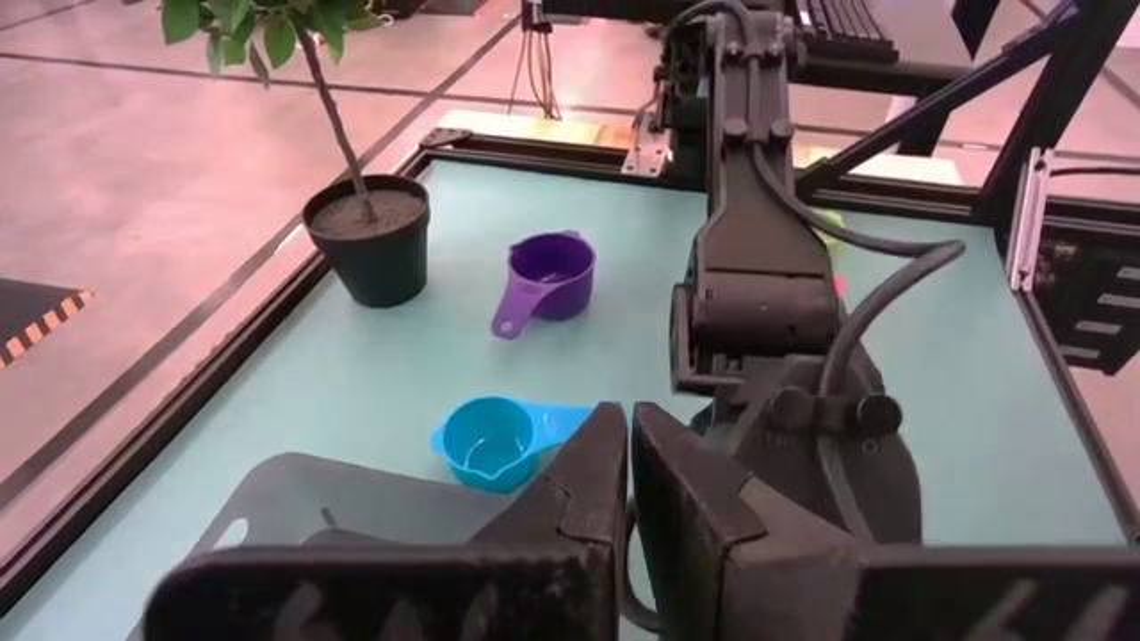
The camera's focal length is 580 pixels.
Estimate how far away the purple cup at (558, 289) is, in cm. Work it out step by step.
Real size ≈ 8.1 cm
Edge pixels: (508, 277), (588, 297)
Apparent size = √((588 - 508)² + (297 - 277)²) = 82 px
Depth = focal length · real size / apparent size = 580 · 8.1 / 82 = 57.3 cm
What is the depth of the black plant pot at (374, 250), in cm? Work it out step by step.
Real size ≈ 10.1 cm
Edge pixels: (314, 241), (426, 241)
Apparent size = 426 - 314 = 112 px
Depth = focal length · real size / apparent size = 580 · 10.1 / 112 = 52.3 cm
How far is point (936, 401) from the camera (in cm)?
49.6
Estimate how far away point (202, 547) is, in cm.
32.8
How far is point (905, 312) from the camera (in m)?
0.578
